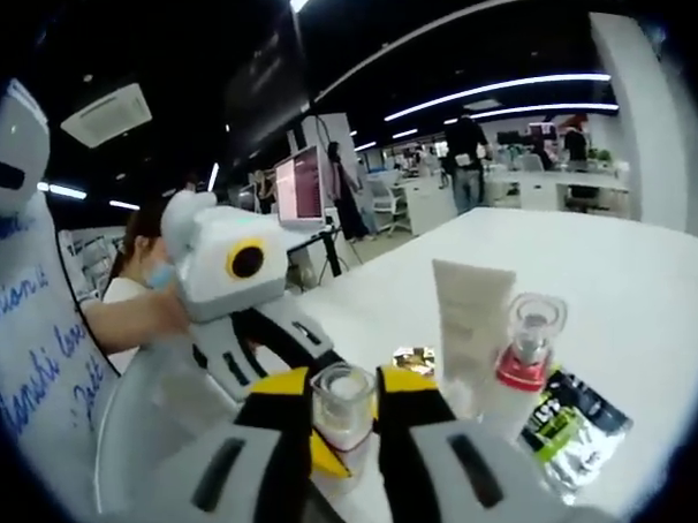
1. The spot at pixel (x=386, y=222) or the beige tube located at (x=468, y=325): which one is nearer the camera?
The beige tube located at (x=468, y=325) is closer to the camera.
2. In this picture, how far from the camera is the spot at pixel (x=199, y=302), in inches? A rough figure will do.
5 inches, roughly.
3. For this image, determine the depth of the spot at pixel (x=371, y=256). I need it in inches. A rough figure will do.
It's about 113 inches away.
